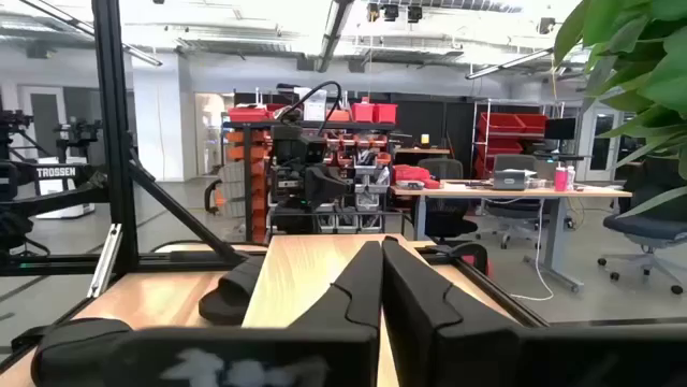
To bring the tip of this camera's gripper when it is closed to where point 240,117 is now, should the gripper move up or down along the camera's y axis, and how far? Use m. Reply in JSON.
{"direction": "up", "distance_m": 0.555}

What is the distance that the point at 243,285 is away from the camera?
558 mm

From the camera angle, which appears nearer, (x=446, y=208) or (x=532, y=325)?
(x=532, y=325)

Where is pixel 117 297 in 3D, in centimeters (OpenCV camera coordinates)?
(-40.0, 18.2, 60.6)

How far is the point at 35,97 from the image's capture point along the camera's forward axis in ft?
13.57

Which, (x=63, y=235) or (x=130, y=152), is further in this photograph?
(x=63, y=235)

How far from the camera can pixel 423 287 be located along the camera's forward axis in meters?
0.07

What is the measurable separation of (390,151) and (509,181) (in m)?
0.86

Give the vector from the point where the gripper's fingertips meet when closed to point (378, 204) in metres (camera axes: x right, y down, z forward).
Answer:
(0.203, 0.053, 2.115)

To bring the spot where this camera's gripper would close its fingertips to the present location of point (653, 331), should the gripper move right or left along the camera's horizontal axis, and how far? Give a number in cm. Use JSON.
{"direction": "right", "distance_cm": 2.1}

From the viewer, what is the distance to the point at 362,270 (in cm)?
8.1

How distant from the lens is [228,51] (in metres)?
4.95

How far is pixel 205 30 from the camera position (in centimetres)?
477.1

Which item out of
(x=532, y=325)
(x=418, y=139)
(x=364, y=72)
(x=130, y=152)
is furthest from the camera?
(x=364, y=72)

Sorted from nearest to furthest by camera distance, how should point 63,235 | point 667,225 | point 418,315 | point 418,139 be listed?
point 418,315
point 667,225
point 63,235
point 418,139

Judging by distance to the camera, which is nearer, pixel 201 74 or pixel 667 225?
pixel 667 225

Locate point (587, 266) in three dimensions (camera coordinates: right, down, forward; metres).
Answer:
(1.978, 0.591, 2.808)

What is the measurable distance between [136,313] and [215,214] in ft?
10.45

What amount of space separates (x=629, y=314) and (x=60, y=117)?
580.9cm

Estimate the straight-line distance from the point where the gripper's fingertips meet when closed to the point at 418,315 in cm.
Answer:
4.4

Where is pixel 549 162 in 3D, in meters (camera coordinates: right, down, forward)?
(1.452, -0.217, 2.459)

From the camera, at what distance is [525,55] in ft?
15.48

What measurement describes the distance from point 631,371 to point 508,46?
5492 millimetres

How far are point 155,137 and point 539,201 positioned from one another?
4896mm

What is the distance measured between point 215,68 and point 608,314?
520.0 cm

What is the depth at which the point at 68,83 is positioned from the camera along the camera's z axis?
4311mm

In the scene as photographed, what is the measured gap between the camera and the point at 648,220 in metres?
2.50
